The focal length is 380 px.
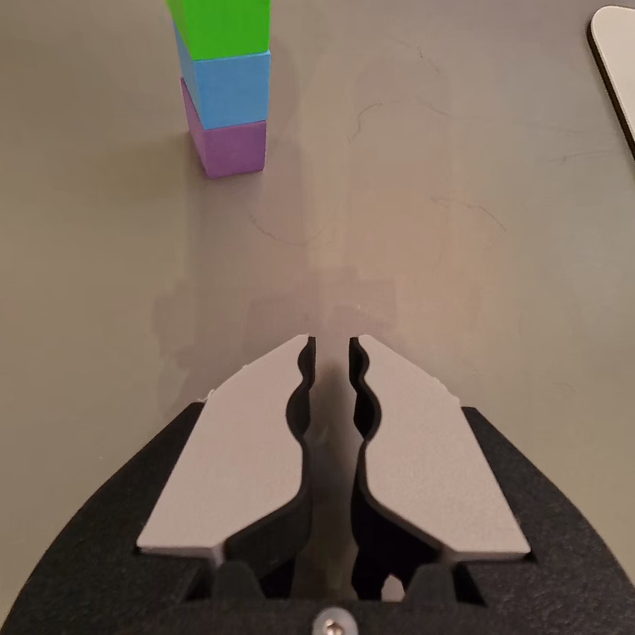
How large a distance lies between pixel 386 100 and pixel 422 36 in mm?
56

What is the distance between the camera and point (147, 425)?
0.132 metres

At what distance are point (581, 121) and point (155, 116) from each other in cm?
23.4

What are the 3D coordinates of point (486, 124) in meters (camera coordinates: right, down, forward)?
(0.093, -0.102, 0.221)

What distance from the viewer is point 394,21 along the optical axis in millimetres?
236

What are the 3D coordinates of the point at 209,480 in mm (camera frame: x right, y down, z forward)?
(-21, 32, 71)

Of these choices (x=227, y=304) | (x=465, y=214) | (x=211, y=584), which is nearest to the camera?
(x=211, y=584)

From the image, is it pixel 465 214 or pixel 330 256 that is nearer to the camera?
pixel 330 256

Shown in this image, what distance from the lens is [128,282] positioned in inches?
5.97

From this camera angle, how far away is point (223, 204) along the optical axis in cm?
17.2

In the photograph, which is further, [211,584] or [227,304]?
[227,304]

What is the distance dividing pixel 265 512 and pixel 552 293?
18.1cm

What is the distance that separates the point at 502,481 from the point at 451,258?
0.131 m

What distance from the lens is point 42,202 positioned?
15.8cm

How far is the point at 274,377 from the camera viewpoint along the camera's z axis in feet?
0.334

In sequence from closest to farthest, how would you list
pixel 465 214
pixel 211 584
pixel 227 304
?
pixel 211 584
pixel 227 304
pixel 465 214

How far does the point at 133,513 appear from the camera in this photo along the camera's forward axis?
0.064m

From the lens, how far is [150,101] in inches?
7.29

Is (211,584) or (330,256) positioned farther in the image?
(330,256)

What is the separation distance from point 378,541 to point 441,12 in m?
0.289

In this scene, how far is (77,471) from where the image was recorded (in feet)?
0.404

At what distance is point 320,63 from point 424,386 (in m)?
0.187

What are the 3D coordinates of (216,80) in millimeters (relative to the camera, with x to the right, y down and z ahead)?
(-32, -75, 138)
